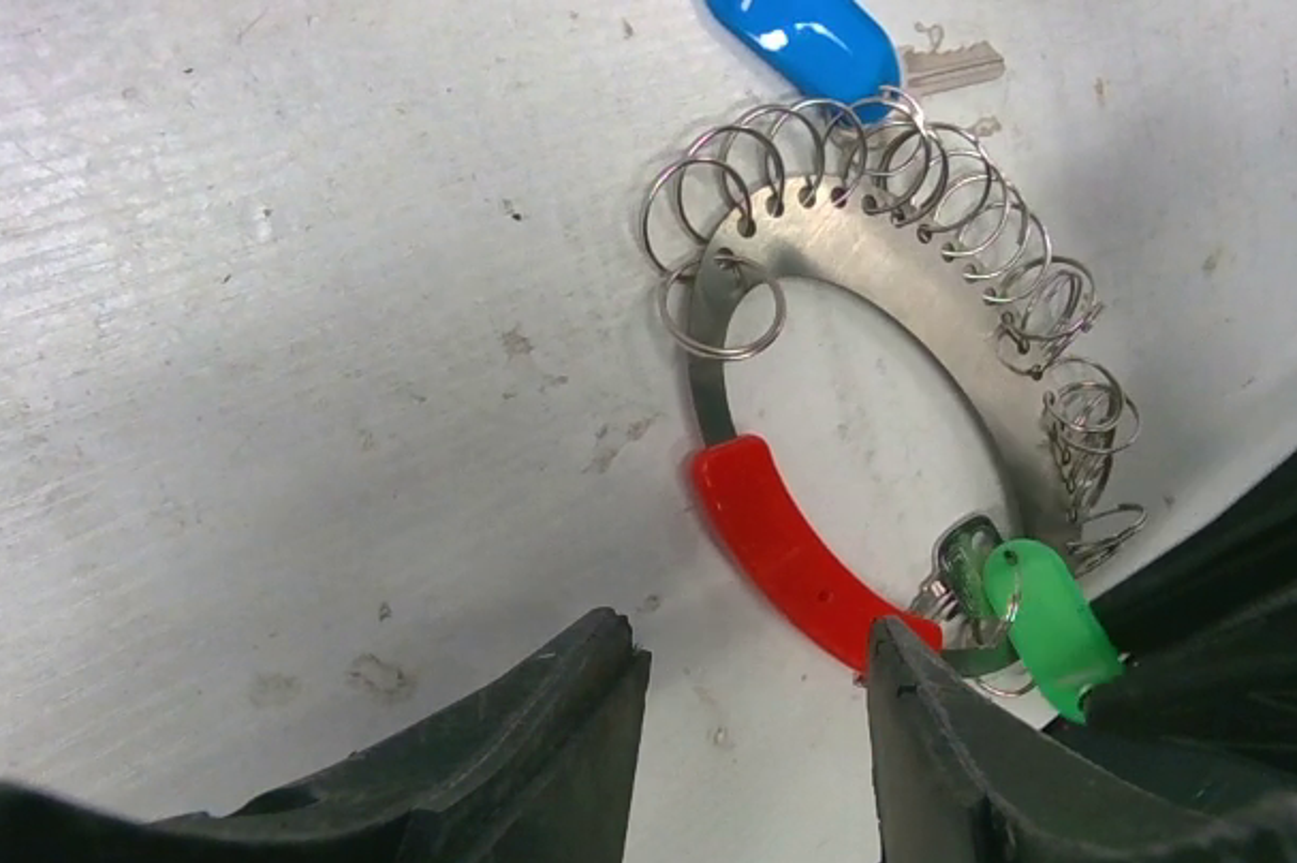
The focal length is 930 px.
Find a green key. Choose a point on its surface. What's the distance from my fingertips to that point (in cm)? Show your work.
Where the fingertips would meet: at (747, 629), depth ~ 14.9 cm
Green key: at (1058, 635), depth ~ 21.7 cm
Ahead = object depth - fingertip depth = 21.7 - 14.9 = 6.8 cm
Right of the fingertips ~ 7.1 cm
Down from the fingertips ~ 0.9 cm
Distance = sqrt(ahead**2 + right**2 + down**2) = sqrt(6.8**2 + 7.1**2 + 0.9**2) = 9.9 cm
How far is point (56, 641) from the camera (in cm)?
13.4
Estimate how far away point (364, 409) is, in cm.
15.2
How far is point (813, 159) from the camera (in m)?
0.190
